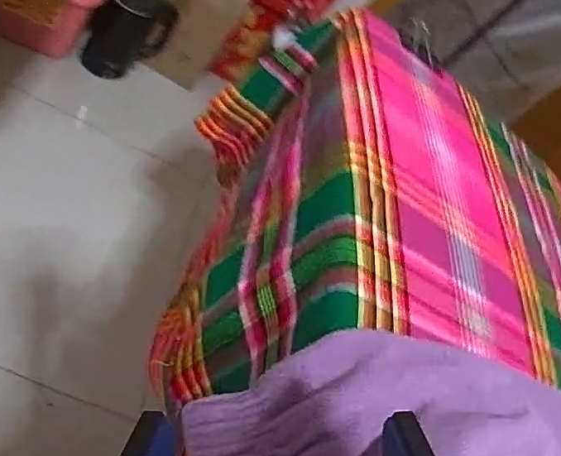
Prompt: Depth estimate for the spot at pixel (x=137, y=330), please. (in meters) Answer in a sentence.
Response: Relative to the camera, the spot at pixel (x=137, y=330) sits at a depth of 0.912 metres.

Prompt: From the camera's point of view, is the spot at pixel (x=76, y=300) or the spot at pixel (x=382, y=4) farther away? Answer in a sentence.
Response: Of the spot at pixel (x=382, y=4) and the spot at pixel (x=76, y=300), the more distant from the viewpoint is the spot at pixel (x=382, y=4).

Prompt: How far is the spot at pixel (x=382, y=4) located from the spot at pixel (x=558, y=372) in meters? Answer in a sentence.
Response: The direct distance between the spot at pixel (x=382, y=4) and the spot at pixel (x=558, y=372) works out to 1.387 metres.

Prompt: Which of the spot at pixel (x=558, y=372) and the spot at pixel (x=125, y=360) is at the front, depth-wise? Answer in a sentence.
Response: Depth-wise, of the spot at pixel (x=558, y=372) and the spot at pixel (x=125, y=360), the nearer is the spot at pixel (x=558, y=372).

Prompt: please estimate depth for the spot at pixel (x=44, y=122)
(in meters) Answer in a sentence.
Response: From the lens, the spot at pixel (x=44, y=122) is about 1.039 metres away.

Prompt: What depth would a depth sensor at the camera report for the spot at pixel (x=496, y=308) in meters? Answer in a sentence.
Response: The estimated depth of the spot at pixel (x=496, y=308) from the camera is 0.274 metres.

